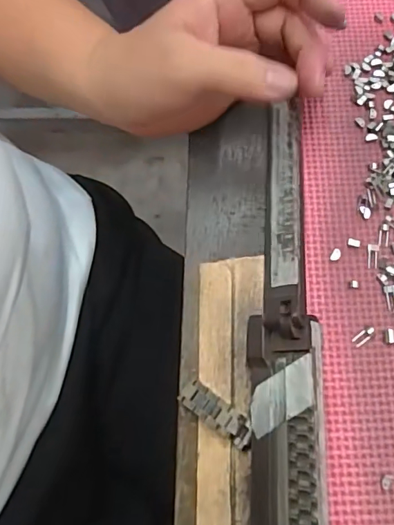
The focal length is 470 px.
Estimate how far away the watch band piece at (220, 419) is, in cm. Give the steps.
Edges: (183, 389), (251, 440)
Physical size ≈ 4.1 cm
Apparent size = √((251 − 183)² + (440 − 389)²) = 85 px
Distance from the camera = focal length × physical size / apparent size = 470 × 4.1 / 85 = 22.7 cm
